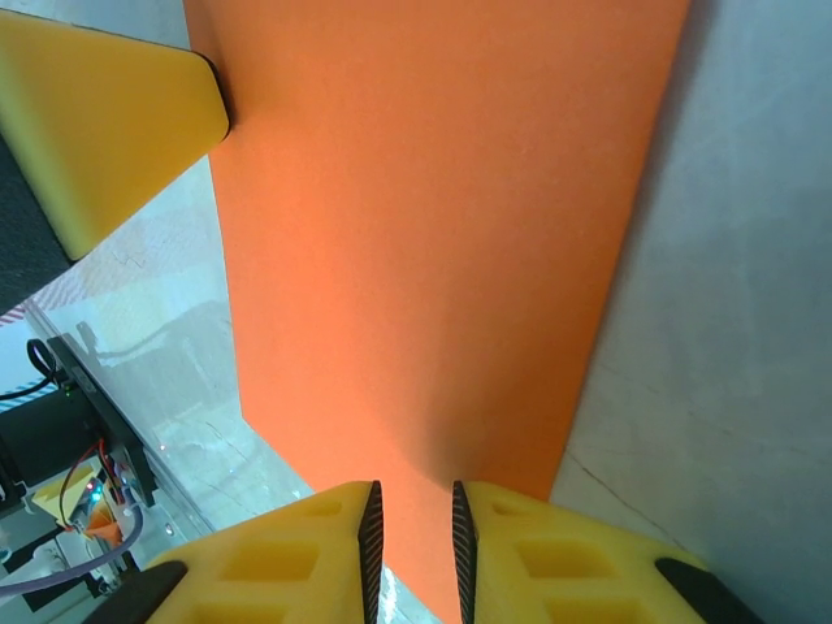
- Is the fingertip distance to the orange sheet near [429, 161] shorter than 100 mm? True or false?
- True
